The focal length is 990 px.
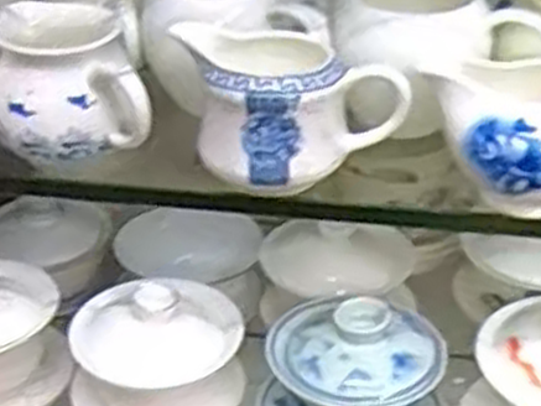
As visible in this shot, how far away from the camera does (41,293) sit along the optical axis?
1.853ft

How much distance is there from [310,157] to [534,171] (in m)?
0.10

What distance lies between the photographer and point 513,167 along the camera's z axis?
41.2 centimetres

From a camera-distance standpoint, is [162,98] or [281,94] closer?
[281,94]

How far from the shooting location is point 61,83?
18.25 inches

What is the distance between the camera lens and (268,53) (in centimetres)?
47.8

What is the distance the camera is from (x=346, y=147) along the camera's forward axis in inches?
17.87

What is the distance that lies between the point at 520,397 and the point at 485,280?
0.13m

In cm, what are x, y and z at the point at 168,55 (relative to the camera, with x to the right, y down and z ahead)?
(-5.0, -7.3, 49.1)

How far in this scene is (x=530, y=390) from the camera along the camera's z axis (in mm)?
498

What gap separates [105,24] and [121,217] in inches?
7.30

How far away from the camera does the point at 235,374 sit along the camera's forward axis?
545 millimetres

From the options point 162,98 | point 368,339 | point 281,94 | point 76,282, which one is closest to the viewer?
point 281,94

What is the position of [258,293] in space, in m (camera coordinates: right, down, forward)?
(-0.008, 0.058, 0.632)

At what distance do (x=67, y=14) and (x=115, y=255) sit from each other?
188 mm

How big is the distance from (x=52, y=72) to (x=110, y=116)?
0.112 ft

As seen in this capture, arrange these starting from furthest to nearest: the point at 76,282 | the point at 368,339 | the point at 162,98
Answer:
the point at 76,282, the point at 162,98, the point at 368,339

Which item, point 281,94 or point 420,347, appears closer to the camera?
point 281,94

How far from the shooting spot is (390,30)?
47.6cm

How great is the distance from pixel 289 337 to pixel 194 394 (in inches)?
2.47

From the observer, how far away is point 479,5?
0.48 meters

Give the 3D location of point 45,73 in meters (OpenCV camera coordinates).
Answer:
(-0.106, -0.061, 0.464)

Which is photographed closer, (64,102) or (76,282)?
(64,102)
